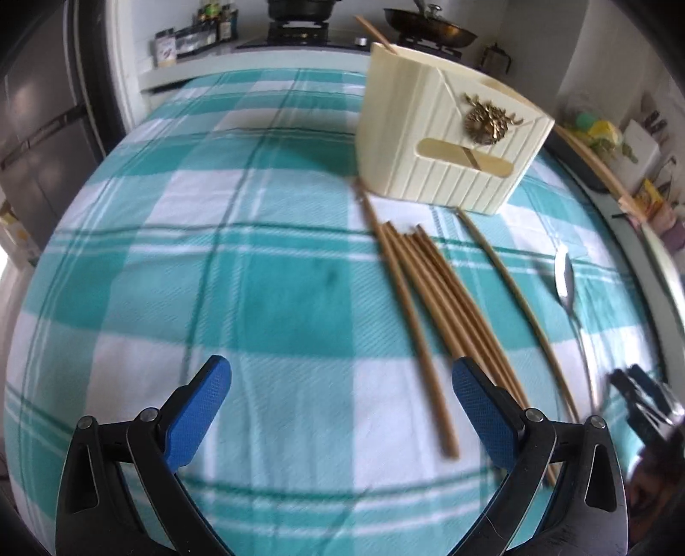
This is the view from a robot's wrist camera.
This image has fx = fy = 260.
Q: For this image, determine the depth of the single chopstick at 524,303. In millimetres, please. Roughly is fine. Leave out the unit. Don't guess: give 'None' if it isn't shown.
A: 181
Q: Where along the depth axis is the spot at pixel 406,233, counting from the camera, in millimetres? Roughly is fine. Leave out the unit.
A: 200
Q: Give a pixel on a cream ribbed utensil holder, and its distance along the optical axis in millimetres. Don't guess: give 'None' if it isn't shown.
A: 445,137, 168 mm
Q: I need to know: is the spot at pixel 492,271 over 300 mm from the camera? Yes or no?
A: No
